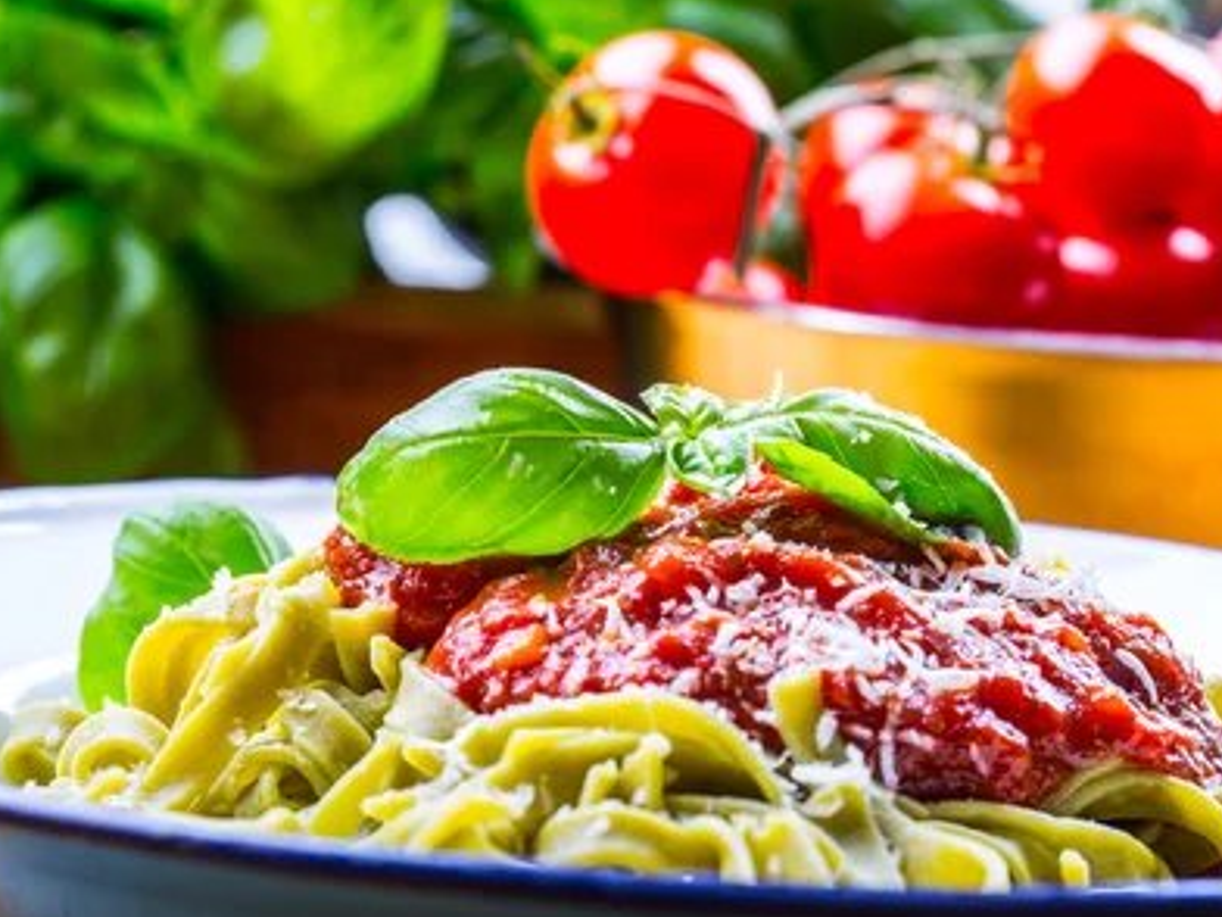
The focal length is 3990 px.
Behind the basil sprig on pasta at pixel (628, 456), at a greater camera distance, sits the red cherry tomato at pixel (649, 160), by 25 centimeters.
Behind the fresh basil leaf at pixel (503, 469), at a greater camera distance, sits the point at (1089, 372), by 19 centimeters.
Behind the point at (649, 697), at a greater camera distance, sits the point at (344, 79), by 30 centimeters.
